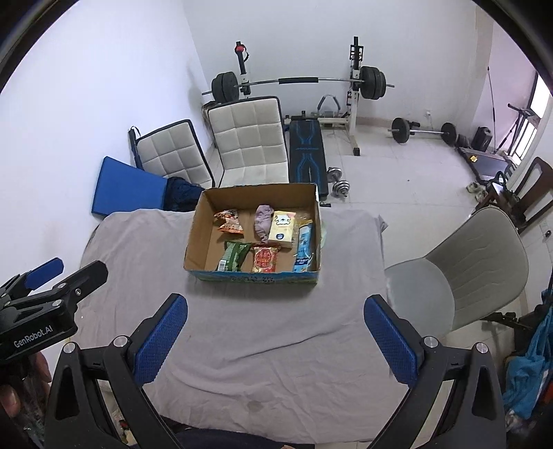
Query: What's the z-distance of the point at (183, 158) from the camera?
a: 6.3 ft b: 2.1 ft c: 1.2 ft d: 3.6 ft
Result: d
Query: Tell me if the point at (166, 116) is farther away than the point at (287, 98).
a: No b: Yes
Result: a
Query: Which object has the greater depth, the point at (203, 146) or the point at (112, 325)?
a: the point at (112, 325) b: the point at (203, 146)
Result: b
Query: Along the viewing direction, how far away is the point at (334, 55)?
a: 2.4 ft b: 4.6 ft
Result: b
